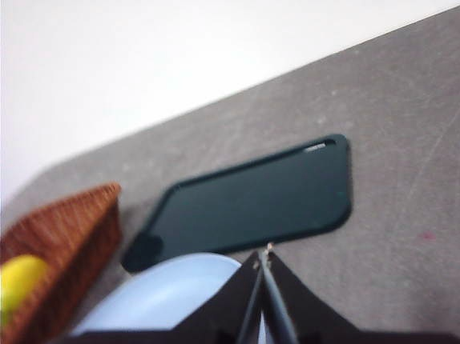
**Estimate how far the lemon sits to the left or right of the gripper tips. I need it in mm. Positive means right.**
-260

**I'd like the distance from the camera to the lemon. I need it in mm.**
391

